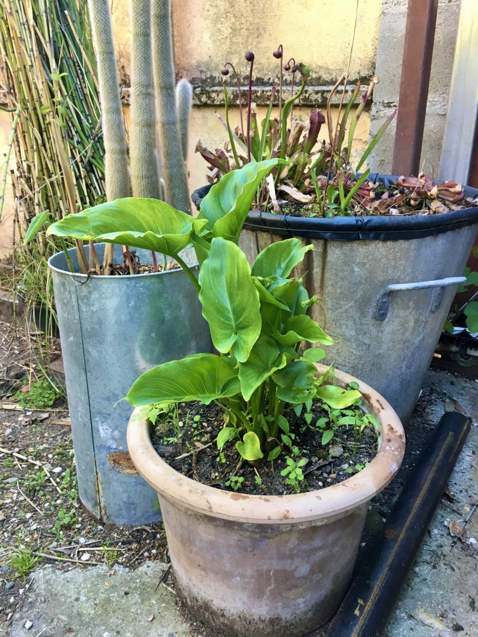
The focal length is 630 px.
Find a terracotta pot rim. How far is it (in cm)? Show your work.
Location: (277, 503)
Opposite edges: (152, 486), (401, 461)
Span in the image = sqrt((401 - 152)**2 + (486 - 461)**2) = 250 px
Actual span ~ 33.8 cm
Distance from the camera = focal length * actual span / span in the image = 630 * 33.8 / 250 = 85.2 cm
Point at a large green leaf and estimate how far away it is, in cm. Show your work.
Location: (132, 225)
Opposite edges: (53, 223), (200, 228)
Span in the image = sqrt((200 - 53)**2 + (228 - 223)**2) = 147 px
Actual span ~ 19.4 cm
Distance from the camera = focal length * actual span / span in the image = 630 * 19.4 / 147 = 83.1 cm
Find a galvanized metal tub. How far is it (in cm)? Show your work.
Location: (113, 364)
Opposite edges: (104, 518), (136, 251)
Span in the image = sqrt((136 - 104)**2 + (518 - 251)**2) = 269 px
Actual span ~ 47.4 cm
Distance from the camera = focal length * actual span / span in the image = 630 * 47.4 / 269 = 111.0 cm
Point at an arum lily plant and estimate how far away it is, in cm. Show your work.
Location: (230, 313)
Opposite edges: (162, 201), (287, 433)
Span in the image = sqrt((287 - 162)**2 + (433 - 201)**2) = 264 px
Actual span ~ 36.1 cm
Distance from the camera = focal length * actual span / span in the image = 630 * 36.1 / 264 = 86.1 cm
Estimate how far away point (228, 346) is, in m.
0.804
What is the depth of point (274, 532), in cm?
83.8
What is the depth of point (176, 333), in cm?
110.8
